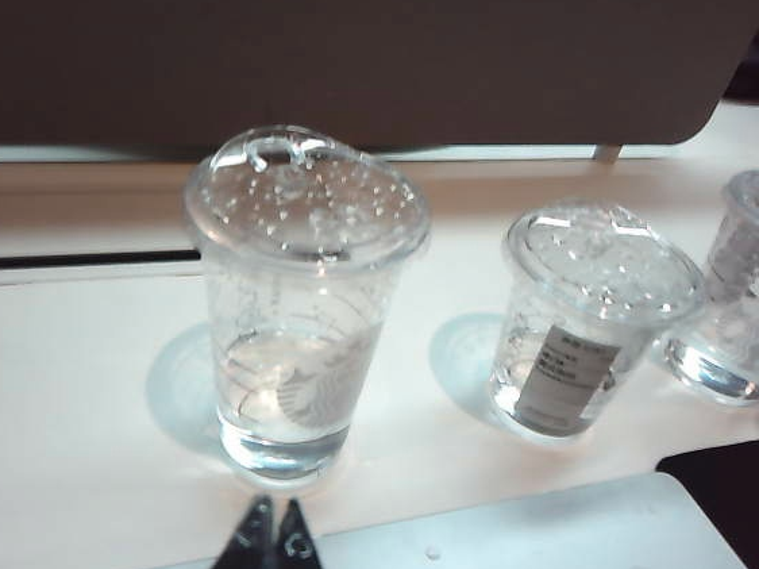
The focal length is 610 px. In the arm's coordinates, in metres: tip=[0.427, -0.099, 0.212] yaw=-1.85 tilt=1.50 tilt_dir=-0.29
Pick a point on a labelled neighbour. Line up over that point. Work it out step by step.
Labelled neighbour: pixel (590, 320)
Spot straight below the gripper: below the image
Gap right in the image ≈ 0.129 m
Gap up in the image ≈ 0.163 m
Image right, in the arm's axes = (cos(yaw), sin(yaw)) = (cos(-1.85), sin(-1.85)) = (-0.276, -0.961)
Image up, in the arm's axes = (-sin(yaw), cos(yaw)) = (0.961, -0.276)
Move = gap right * image right + gap up * image up = 0.129 * (-0.276, -0.961) + 0.163 * (0.961, -0.276) = (0.121, -0.169) m
Target = tip + move = (0.427, -0.099) + (0.121, -0.169) = (0.548, -0.268) m
Distance to move = sqrt(0.121^2 + (-0.169)^2) = 0.208 m
Lined up before the move (within 0.02 m)? 0.208 >= 0.02, so no
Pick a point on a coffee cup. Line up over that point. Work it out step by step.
Coffee cup: pixel (304, 306)
Spot straight below the gripper: below the image
Gap right in the image ≈ 0.000 m
Gap up in the image ≈ 0.120 m
Image right, in the arm's axes = (cos(yaw), sin(yaw)) = (cos(-1.85), sin(-1.85)) = (-0.276, -0.961)
Image up, in the arm's axes = (-sin(yaw), cos(yaw)) = (0.961, -0.276)
Move = gap right * image right + gap up * image up = 0.000 * (-0.276, -0.961) + 0.120 * (0.961, -0.276) = (0.115, -0.033) m
Target = tip + move = (0.427, -0.099) + (0.115, -0.033) = (0.542, -0.132) m
Distance to move = sqrt(0.115^2 + (-0.033)^2) = 0.120 m
Lined up before the move (within 0.02 m)? 0.120 >= 0.02, so no
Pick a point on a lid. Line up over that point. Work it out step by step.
Lid: pixel (307, 200)
Spot straight below the gripper: below the image
Gap right in the image ≈ -0.002 m
Gap up in the image ≈ 0.150 m
Image right, in the arm's axes = (cos(yaw), sin(yaw)) = (cos(-1.85), sin(-1.85)) = (-0.276, -0.961)
Image up, in the arm's axes = (-sin(yaw), cos(yaw)) = (0.961, -0.276)
Move = gap right * image right + gap up * image up = -0.002 * (-0.276, -0.961) + 0.150 * (0.961, -0.276) = (0.145, -0.039) m
Target = tip + move = (0.427, -0.099) + (0.145, -0.039) = (0.572, -0.138) m
Distance to move = sqrt(0.145^2 + (-0.039)^2) = 0.150 m
Lined up before the move (within 0.02 m)? 0.150 >= 0.02, so no
